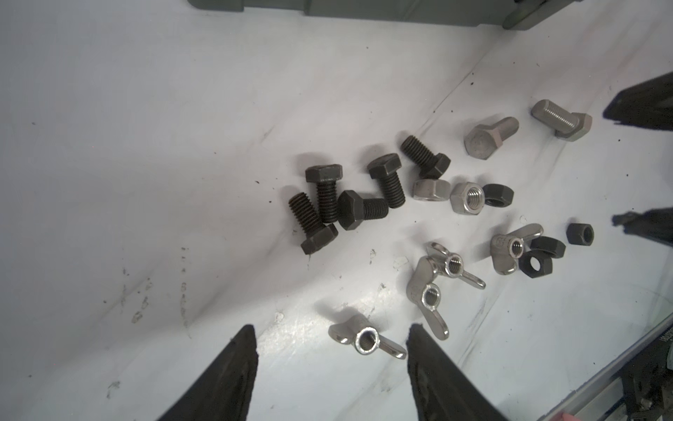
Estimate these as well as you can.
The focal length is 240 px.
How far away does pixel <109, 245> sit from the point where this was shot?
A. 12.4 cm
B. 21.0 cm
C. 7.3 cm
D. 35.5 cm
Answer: A. 12.4 cm
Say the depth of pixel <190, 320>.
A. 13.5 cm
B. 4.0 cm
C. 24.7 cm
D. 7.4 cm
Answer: A. 13.5 cm
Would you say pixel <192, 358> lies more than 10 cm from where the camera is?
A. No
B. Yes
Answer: B. Yes
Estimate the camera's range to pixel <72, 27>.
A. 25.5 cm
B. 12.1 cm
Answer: B. 12.1 cm
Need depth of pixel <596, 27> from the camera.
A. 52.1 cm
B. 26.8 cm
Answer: B. 26.8 cm
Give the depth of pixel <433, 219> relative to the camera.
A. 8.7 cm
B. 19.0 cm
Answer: B. 19.0 cm
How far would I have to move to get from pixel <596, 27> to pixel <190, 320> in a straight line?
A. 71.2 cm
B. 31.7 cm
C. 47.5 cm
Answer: C. 47.5 cm
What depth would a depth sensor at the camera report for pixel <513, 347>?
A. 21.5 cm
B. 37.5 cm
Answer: A. 21.5 cm
